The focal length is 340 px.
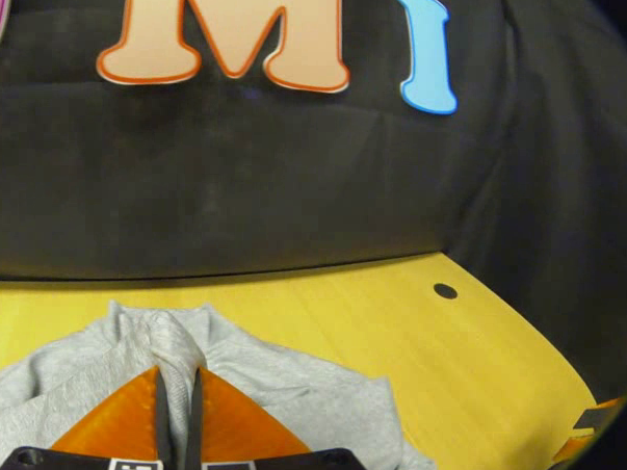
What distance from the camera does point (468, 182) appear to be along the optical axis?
736mm

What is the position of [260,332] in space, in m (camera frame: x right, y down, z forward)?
(-0.064, 0.148, 0.428)

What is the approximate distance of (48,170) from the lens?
0.290 meters

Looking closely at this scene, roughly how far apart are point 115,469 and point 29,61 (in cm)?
40.0

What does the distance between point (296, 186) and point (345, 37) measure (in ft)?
0.874

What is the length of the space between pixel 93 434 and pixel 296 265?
0.502 meters

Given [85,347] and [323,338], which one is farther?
[323,338]

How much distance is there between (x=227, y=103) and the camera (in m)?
0.378

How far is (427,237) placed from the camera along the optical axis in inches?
29.51

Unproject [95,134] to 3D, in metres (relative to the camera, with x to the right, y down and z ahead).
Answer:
(-0.241, -0.136, 0.305)

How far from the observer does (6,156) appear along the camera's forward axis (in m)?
0.247

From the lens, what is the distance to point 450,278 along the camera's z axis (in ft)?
2.325

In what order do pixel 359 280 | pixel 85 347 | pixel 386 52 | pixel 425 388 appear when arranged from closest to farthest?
pixel 85 347, pixel 425 388, pixel 386 52, pixel 359 280

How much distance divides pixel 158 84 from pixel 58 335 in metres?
0.372

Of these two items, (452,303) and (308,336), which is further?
(452,303)

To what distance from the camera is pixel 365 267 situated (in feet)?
2.170

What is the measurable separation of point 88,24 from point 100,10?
23 millimetres

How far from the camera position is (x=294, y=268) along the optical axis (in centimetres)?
58.5

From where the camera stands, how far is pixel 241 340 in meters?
0.376

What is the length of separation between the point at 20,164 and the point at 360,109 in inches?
18.81

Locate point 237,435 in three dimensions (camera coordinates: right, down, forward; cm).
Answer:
(-1.7, 7.0, 8.5)

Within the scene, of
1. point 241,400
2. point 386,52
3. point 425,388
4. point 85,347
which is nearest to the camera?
point 241,400

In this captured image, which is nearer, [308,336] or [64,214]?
[64,214]
